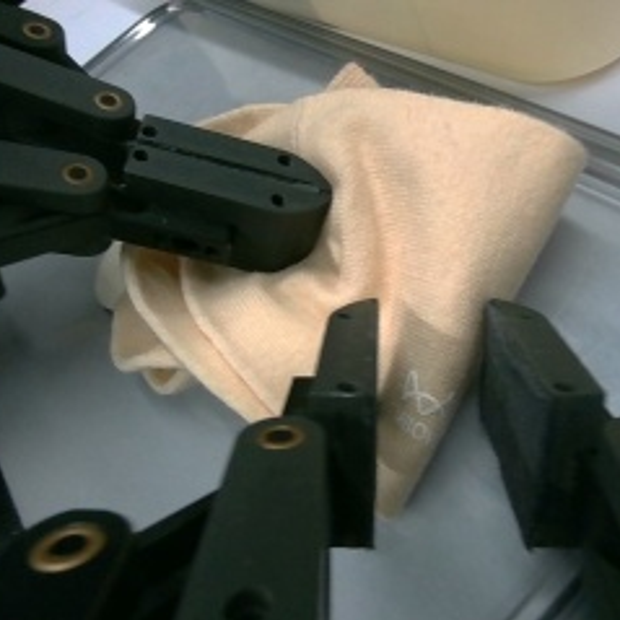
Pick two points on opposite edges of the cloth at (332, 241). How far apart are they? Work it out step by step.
True size ≈ 6.5 cm
Endpoints: (239, 412), (412, 95)
Size in pixels = sqrt((412 - 239)^2 + (412 - 95)^2) = 361 px
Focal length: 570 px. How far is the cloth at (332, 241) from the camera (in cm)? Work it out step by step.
Depth = focal length * true size / size in pixels = 570 * 6.5 / 361 = 10.3 cm
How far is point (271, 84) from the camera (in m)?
0.21
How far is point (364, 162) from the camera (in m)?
0.10
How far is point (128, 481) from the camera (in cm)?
13.6
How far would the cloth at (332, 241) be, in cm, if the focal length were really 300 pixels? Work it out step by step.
Depth = focal length * true size / size in pixels = 300 * 6.5 / 361 = 5.4 cm
